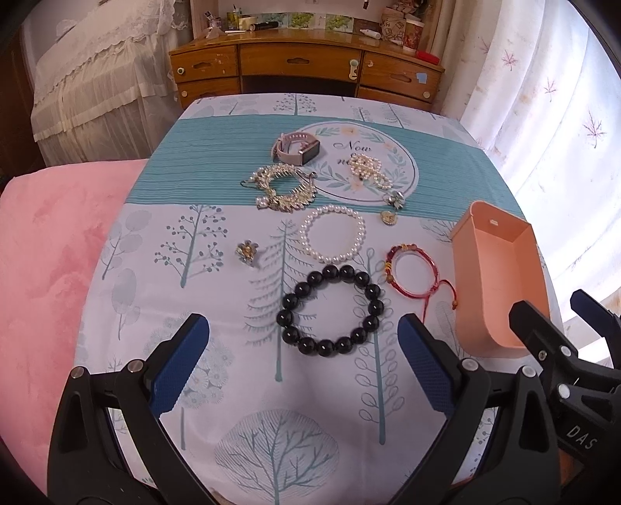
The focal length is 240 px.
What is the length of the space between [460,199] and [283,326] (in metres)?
0.310

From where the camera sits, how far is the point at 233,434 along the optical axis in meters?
0.144

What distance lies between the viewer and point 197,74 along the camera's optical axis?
31.16 inches

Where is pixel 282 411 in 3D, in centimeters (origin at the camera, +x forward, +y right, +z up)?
(15.9, -1.8, -13.7)

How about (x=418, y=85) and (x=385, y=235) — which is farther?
(x=418, y=85)

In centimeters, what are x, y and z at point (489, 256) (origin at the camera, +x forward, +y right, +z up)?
(24.4, 24.3, -1.6)

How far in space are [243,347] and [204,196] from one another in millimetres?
190

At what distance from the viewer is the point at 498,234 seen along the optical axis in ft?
0.850

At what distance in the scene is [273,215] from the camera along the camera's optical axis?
0.872 feet

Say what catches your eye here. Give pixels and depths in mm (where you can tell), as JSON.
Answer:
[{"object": "black bead bracelet", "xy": [330, 311]}, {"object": "watch", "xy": [297, 150]}, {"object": "red cord bracelet", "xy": [411, 268]}, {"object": "small flower brooch", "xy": [247, 252], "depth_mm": 225}, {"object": "worktop", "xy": [217, 396], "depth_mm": 162}, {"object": "pearl bracelet", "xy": [335, 233]}]

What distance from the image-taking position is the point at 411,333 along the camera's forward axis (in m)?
0.096

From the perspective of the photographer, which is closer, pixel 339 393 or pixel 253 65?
pixel 339 393

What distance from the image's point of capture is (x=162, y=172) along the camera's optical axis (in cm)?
30.5

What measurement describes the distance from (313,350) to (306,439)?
0.081 meters

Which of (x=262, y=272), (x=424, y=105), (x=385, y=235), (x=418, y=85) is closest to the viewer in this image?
(x=262, y=272)

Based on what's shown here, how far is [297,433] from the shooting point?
149 millimetres

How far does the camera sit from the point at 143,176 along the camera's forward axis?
298 mm

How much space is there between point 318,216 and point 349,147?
0.154 meters
